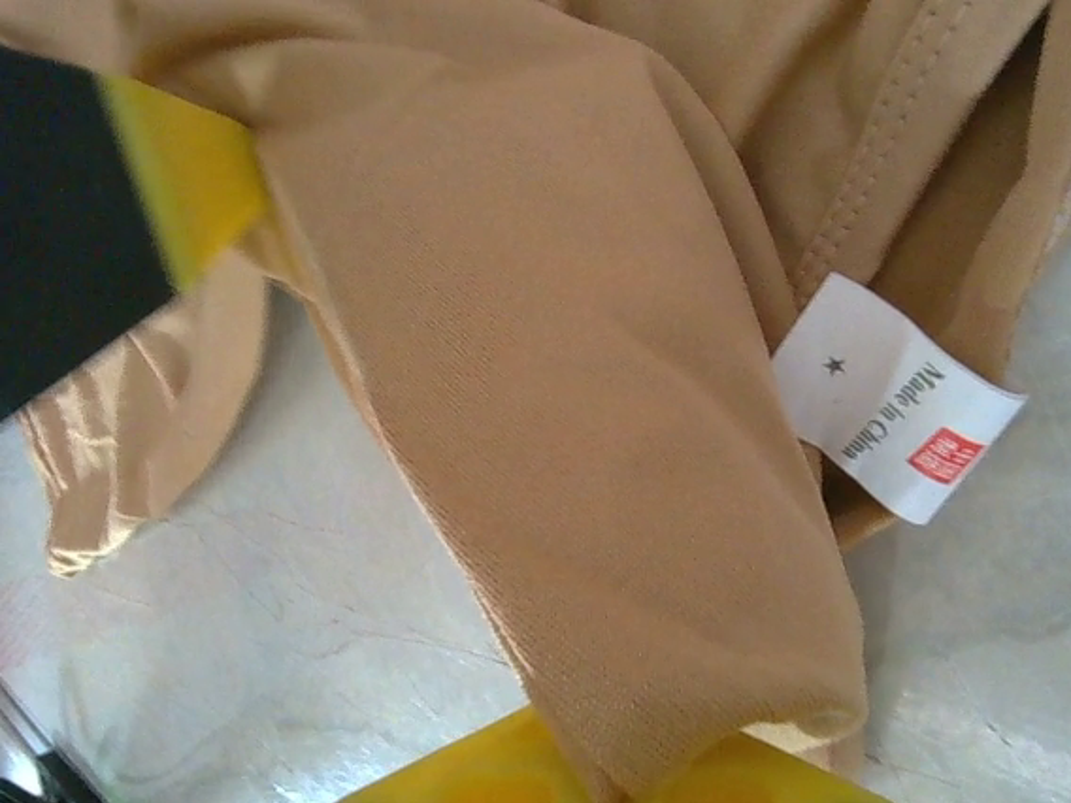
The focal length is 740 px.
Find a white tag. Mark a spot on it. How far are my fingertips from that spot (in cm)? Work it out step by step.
Where the fingertips would meet: at (606, 734), depth: about 9.3 cm
White tag: at (896, 419), depth: about 10.4 cm
Forward = object depth - fingertip depth = 10.4 - 9.3 = 1.1 cm
Right of the fingertips: about 4.1 cm
Down from the fingertips: about -4.0 cm
Total distance = sqrt(forward^2 + right^2 + down^2) = sqrt(1.1^2 + 4.1^2 + (-4.0)^2) = 5.8 cm
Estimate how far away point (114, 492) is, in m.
0.31
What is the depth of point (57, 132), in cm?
10.0
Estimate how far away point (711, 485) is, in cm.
8.5
